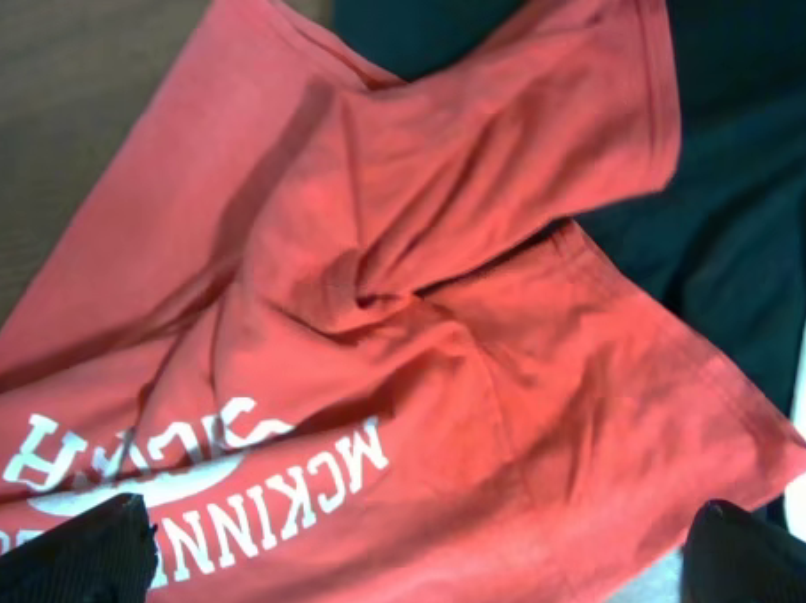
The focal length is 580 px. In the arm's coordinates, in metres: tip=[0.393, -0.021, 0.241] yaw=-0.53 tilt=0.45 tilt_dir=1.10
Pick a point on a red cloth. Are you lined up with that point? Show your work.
Red cloth: at (421, 428)
Going straight down, the gripper lands at: (433, 390)
Offset right in the image ≈ -0.007 m
Offset up in the image ≈ -0.022 m
Image right, in the arm's axes = (cos(yaw), sin(yaw)) = (cos(-0.53), sin(-0.53)) = (0.863, -0.506)
Image up, in the arm's axes = (-sin(yaw), cos(yaw)) = (0.506, 0.863)
Move = offset right · image right + offset up · image up = -0.007 · (0.863, -0.506) + (-0.022) · (0.506, 0.863) = (-0.017, -0.015) m
New position = tip + move = (0.393, -0.021) + (-0.017, -0.015) = (0.376, -0.036) m
Length of the move = √((-0.017)² + (-0.015)²) = 0.023 m
Lined up (within 0.02 m)? 0.023 ≥ 0.02, so no
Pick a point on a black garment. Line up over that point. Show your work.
Black garment: at (789, 64)
Going straight down, the gripper lands at: (433, 390)
Offset right in the image ≈ 0.184 m
Offset up in the image ≈ 0.172 m
Image right, in the arm's axes = (cos(yaw), sin(yaw)) = (cos(-0.53), sin(-0.53)) = (0.863, -0.506)
Image up, in the arm's axes = (-sin(yaw), cos(yaw)) = (0.506, 0.863)
Move = offset right · image right + offset up · image up = 0.184 · (0.863, -0.506) + 0.172 · (0.506, 0.863) = (0.246, 0.055) m
New position = tip + move = (0.393, -0.021) + (0.246, 0.055) = (0.639, 0.034) m
Length of the move = √(0.246² + 0.055²) = 0.252 m
Lined up to begin with (within 0.02 m)? 0.252 ≥ 0.02, so no
